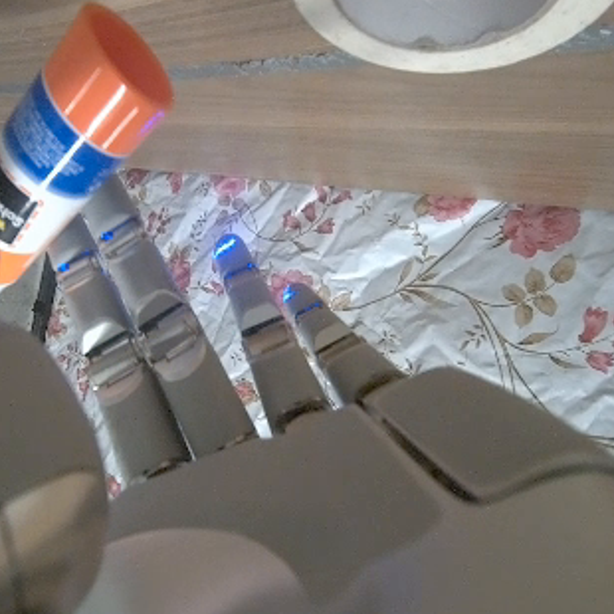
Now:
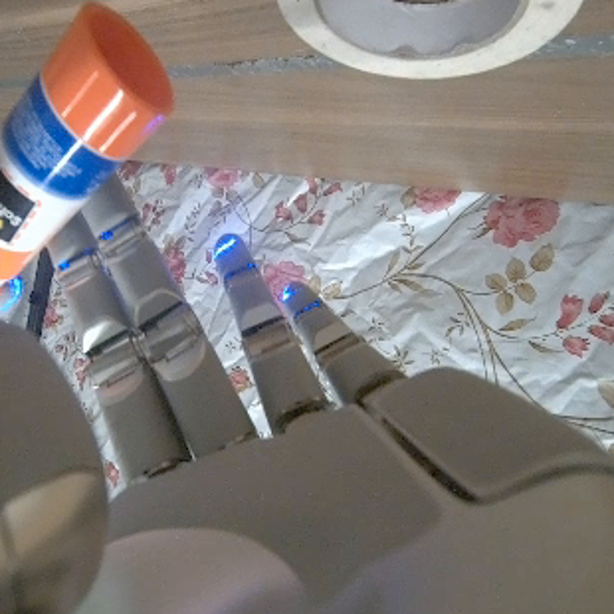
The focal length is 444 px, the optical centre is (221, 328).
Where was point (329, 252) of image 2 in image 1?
[339, 262]
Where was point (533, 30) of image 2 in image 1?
[571, 14]
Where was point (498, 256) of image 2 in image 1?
[516, 266]
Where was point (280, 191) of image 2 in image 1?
[288, 199]
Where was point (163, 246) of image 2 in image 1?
[168, 255]
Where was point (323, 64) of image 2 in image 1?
[335, 62]
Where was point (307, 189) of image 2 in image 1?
[316, 197]
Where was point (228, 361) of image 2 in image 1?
[234, 373]
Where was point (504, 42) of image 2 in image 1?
[536, 29]
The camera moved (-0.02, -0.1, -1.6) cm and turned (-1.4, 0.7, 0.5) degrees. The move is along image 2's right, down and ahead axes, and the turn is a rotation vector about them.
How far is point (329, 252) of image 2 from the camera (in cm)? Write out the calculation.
Match in image 1: (339, 262)
Lens distortion: small
Corrected for the turn = (339, 262) rotated by (1.4, -0.7, -0.5) degrees = (333, 250)
Parallax in x = 333 - 329 = 4 px, too small to triangulate
Estimated depth: about 55.2 cm
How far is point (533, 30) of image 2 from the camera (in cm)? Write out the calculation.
Match in image 1: (571, 14)
Lens distortion: small, but non-square pixels can throw off triangulation
Estimated depth: about 17.4 cm
